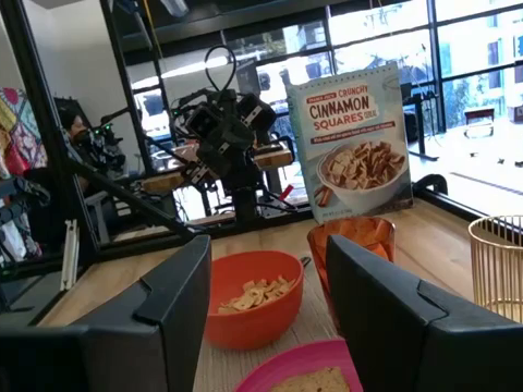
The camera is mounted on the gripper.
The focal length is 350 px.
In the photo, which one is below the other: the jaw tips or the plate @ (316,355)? In the photo, the plate @ (316,355) is below the jaw tips.
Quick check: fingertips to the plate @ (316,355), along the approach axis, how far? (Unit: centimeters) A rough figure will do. About 17 cm.
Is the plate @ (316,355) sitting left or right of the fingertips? Looks like right.
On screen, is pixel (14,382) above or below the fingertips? Pixel (14,382) appears below the fingertips in the picture.
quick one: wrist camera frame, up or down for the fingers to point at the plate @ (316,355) Go down.
